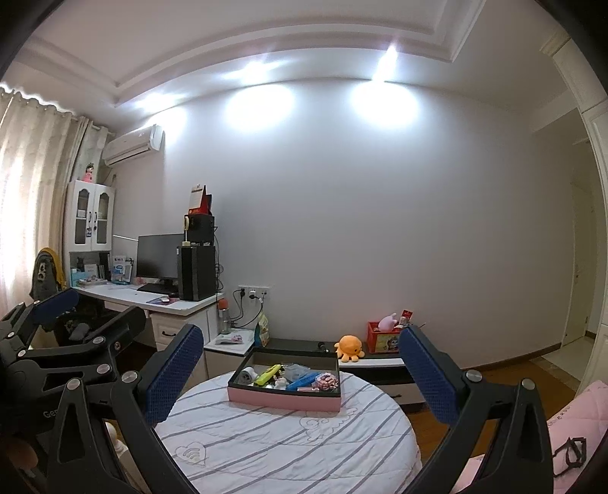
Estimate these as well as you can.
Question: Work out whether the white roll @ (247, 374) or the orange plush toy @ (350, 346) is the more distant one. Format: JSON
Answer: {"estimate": "orange plush toy"}

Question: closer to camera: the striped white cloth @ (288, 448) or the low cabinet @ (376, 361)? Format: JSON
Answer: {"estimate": "striped white cloth"}

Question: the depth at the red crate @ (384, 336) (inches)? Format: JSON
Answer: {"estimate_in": 54.8}

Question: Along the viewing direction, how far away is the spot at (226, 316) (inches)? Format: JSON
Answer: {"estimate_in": 63.7}

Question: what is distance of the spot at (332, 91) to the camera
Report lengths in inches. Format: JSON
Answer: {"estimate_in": 61.9}

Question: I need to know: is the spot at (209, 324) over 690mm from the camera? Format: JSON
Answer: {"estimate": true}

